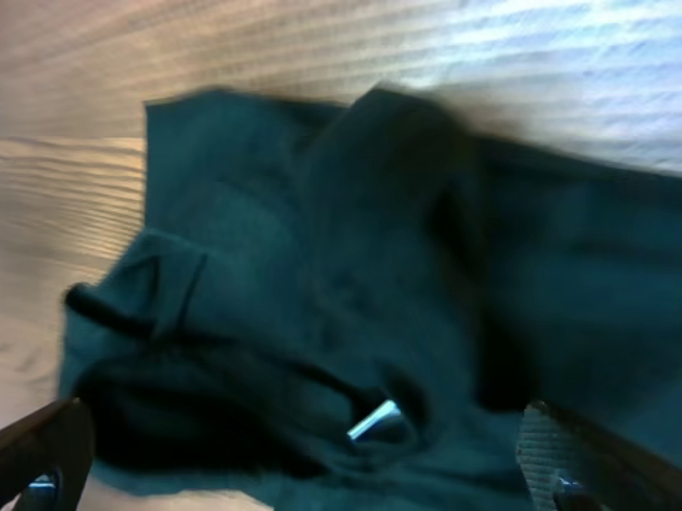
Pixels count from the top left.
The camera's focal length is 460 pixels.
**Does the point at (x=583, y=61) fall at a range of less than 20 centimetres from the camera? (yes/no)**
yes

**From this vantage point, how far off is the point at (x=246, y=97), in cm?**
20.7 centimetres

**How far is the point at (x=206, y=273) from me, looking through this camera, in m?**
0.218 metres

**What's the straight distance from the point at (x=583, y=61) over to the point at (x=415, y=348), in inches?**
4.6 inches

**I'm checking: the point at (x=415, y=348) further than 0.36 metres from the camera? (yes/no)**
no

